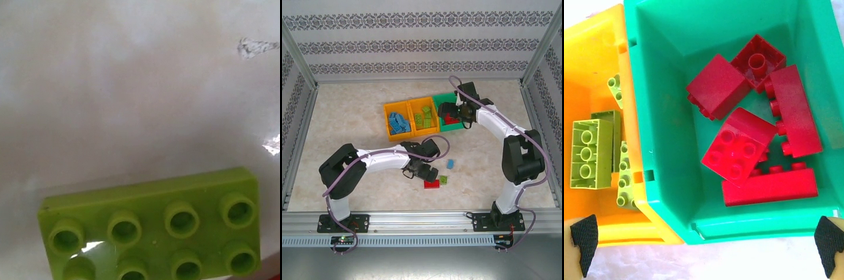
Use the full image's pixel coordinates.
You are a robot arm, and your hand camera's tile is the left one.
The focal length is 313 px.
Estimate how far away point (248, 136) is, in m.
0.095
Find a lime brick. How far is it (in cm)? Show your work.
Location: (153, 234)
Edges: (46, 253), (260, 218)
Size in the image = sqrt((260 - 46)^2 + (253 - 218)^2) = 217 px
Physical size: about 6.3 cm
Distance = focal length * physical size / size in the image = 313 * 6.3 / 217 = 9.1 cm
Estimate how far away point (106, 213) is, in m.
0.088
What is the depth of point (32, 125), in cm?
9.0
